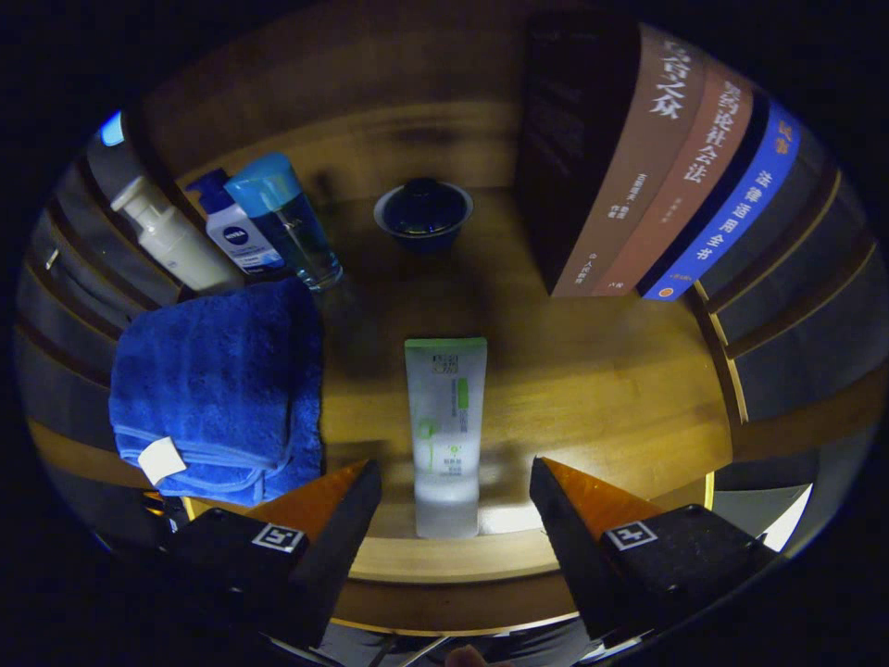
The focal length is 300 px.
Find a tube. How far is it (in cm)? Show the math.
Location: (446, 434)
Endpoints: (411, 437), (481, 437)
Size in pixels = 481 - 411 = 70 px
Actual size: about 4.4 cm
Distance = focal length * actual size / size in pixels = 300 * 4.4 / 70 = 18.9 cm
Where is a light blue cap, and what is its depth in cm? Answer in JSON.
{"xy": [265, 185], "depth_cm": 11.8}
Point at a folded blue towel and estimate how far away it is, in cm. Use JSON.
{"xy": [219, 385], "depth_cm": 13.8}
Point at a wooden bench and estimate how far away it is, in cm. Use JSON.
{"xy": [600, 388], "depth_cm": 20.0}
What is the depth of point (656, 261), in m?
0.189
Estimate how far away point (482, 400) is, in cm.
19.6
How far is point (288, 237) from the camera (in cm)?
16.7
